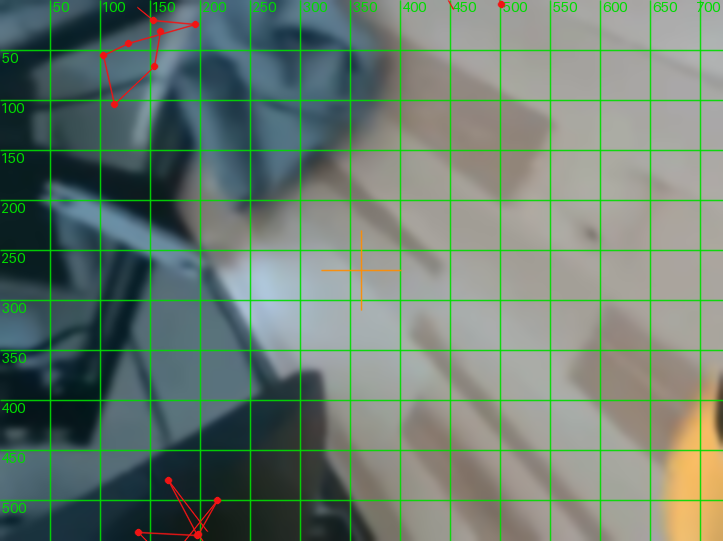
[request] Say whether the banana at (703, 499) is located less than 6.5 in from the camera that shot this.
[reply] no
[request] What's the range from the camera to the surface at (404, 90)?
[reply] The depth is 16.9 in.
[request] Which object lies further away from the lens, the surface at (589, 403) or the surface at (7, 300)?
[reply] The surface at (7, 300) is farther.
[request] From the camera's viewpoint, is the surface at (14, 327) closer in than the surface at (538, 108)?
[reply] no
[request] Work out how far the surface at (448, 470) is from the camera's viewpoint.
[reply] Around 13.7 in.
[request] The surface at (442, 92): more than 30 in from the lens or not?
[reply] no
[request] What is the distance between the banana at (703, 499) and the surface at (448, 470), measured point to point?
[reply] I'd say 6.1 in.
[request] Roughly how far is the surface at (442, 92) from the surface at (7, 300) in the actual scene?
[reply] That's roughly 172.6 in.
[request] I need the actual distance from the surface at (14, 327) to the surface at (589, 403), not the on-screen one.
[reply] It's about 176.9 in.
